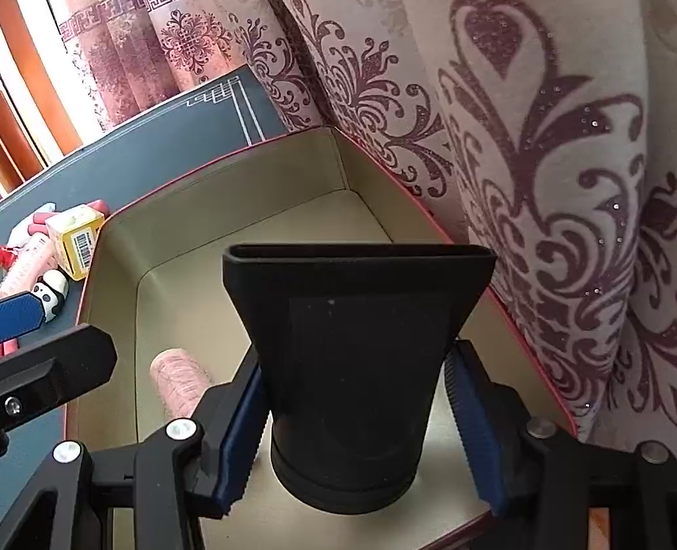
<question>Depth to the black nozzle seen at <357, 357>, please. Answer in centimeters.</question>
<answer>It's roughly 9.7 cm from the lens.</answer>
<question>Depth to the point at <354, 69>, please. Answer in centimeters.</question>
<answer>It's roughly 16.0 cm from the lens.</answer>
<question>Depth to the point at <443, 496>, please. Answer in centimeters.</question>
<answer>It's roughly 14.2 cm from the lens.</answer>
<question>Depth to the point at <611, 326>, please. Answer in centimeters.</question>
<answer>It's roughly 8.2 cm from the lens.</answer>
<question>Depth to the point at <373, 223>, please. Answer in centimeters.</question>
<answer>It's roughly 25.8 cm from the lens.</answer>
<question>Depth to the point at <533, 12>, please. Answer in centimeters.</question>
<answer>It's roughly 4.5 cm from the lens.</answer>
